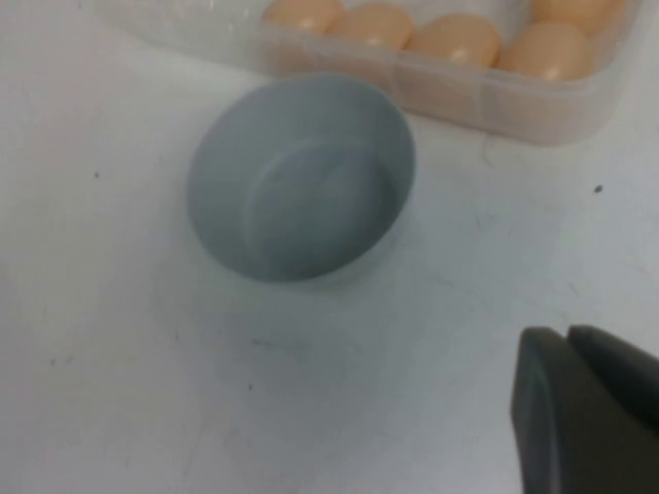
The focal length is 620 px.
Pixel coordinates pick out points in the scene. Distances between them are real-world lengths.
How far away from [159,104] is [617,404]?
1.310 feet

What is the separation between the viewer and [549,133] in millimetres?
308

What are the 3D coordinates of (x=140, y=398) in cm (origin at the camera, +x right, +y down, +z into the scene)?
(-10.1, 8.1, 35.0)

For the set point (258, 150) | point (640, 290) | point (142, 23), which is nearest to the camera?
point (640, 290)

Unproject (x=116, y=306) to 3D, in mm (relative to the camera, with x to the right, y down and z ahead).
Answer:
(-124, 32, 379)

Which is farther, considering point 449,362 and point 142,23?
point 142,23

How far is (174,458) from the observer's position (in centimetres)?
33.0

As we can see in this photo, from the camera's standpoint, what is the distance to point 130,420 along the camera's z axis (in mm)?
347

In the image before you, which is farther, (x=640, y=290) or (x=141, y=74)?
(x=141, y=74)

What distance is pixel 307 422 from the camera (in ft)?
1.030

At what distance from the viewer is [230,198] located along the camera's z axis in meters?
0.355

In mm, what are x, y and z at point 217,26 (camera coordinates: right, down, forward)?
(-64, -142, 390)

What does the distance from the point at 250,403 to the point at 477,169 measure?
0.174m

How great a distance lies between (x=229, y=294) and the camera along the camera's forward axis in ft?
1.169

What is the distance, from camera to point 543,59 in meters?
0.299

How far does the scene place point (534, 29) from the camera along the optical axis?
1.030 ft

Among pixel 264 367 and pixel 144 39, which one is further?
pixel 144 39

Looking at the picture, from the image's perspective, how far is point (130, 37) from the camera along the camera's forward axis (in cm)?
46.8

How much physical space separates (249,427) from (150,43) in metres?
0.291

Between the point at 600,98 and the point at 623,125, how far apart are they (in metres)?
0.042

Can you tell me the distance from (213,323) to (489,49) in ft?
0.688

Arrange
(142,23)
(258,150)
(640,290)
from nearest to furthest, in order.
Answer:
(640,290) < (258,150) < (142,23)

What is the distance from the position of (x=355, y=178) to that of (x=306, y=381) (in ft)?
0.379
